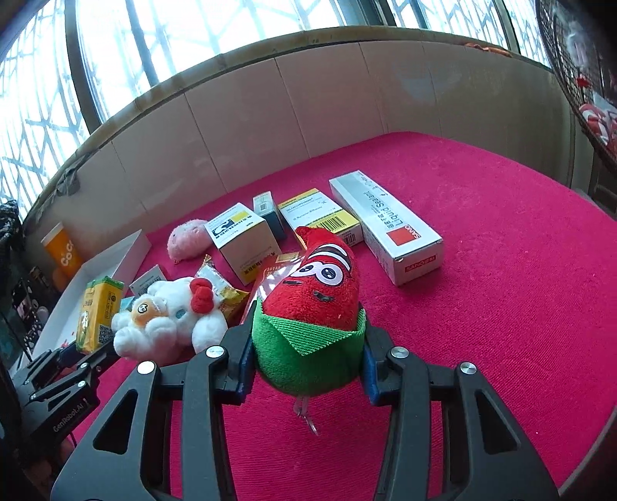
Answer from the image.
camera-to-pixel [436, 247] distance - 15.0cm
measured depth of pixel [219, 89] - 36.8cm
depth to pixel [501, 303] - 11.9cm
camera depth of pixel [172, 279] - 28.1cm
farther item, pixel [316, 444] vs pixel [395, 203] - pixel [395, 203]
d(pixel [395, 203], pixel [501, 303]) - 12.6cm
